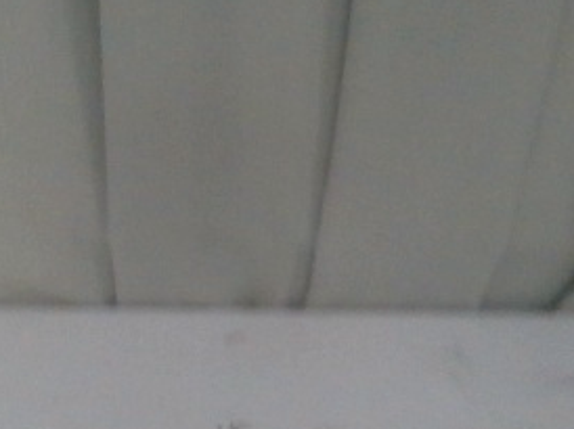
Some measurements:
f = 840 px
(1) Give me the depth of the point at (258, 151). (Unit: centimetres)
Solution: 44 centimetres
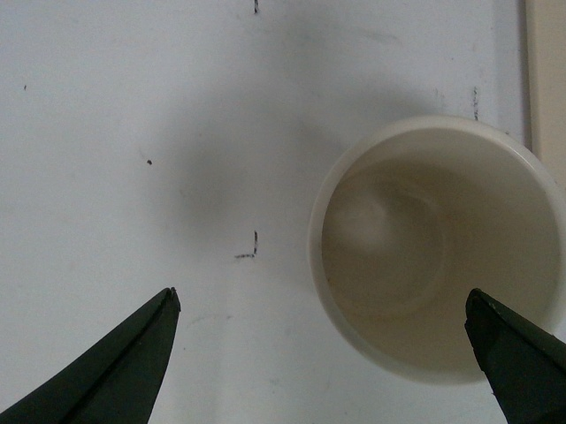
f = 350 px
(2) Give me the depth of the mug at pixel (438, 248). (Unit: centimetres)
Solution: 20 centimetres
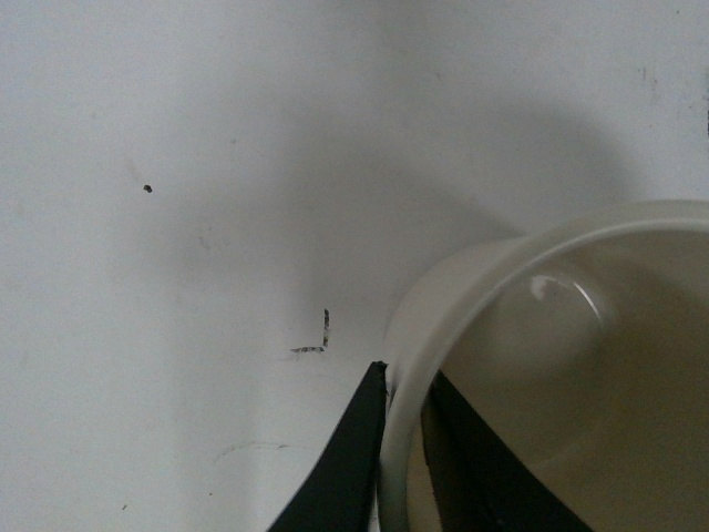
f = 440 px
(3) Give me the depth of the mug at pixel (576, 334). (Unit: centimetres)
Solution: 15 centimetres
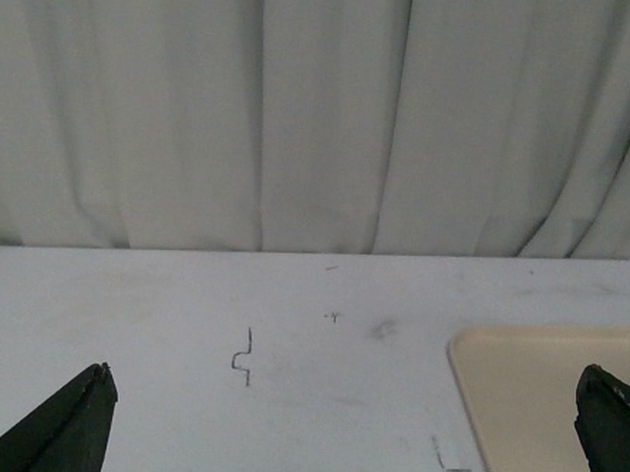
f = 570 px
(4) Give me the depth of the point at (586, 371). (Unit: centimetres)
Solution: 10 centimetres
